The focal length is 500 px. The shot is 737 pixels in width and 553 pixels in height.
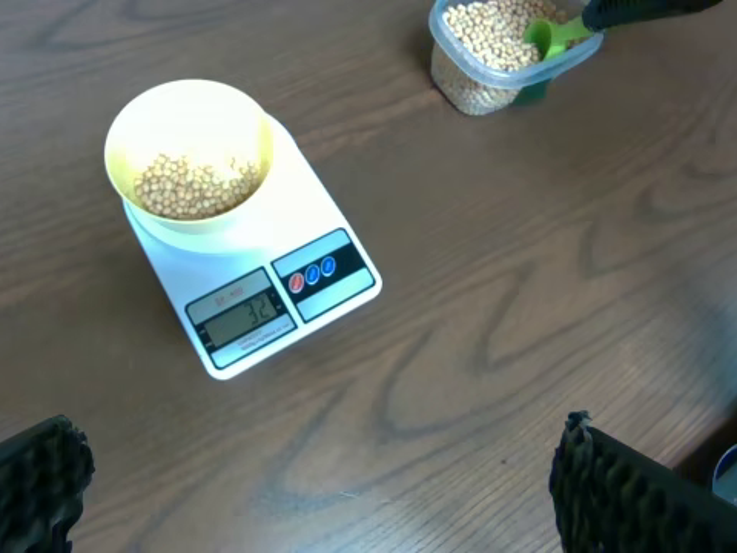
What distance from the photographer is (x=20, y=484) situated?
0.071 m

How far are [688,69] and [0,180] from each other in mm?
704

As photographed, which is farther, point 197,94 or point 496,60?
point 496,60

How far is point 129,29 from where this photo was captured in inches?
18.56

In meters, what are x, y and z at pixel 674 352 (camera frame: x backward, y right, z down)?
(-0.441, 0.257, 0.064)

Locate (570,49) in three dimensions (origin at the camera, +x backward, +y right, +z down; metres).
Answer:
(-0.455, 0.177, -0.200)

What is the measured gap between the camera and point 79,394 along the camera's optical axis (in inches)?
13.43

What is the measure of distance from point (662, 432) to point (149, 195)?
17.22 inches

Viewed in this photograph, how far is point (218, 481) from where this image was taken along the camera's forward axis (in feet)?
1.109

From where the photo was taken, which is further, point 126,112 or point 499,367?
point 499,367

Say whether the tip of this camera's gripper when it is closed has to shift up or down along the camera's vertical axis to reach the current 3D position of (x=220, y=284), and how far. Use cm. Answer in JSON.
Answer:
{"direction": "up", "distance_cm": 2.7}

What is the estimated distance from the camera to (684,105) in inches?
21.93

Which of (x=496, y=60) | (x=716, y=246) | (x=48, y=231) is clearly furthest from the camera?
(x=716, y=246)

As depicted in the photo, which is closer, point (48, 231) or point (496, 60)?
point (48, 231)

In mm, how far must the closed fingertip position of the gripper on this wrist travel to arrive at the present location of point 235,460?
281

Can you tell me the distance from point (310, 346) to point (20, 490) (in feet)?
1.036

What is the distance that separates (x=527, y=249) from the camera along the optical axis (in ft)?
1.489

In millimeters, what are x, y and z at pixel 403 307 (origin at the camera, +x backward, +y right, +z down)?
(-412, 27, 26)

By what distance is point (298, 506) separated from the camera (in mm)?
342

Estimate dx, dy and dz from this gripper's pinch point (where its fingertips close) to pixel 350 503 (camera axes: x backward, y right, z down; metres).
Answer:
(-0.254, -0.004, 0.125)

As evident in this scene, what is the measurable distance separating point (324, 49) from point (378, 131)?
0.110 meters

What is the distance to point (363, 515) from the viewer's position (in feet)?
1.141

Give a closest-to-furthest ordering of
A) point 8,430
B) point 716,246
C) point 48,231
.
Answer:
point 8,430, point 48,231, point 716,246

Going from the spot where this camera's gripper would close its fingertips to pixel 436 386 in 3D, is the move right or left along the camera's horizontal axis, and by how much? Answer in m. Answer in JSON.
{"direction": "right", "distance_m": 0.061}

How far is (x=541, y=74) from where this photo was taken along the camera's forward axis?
0.444 meters

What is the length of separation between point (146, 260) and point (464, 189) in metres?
0.285

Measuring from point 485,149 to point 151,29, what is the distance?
350 mm
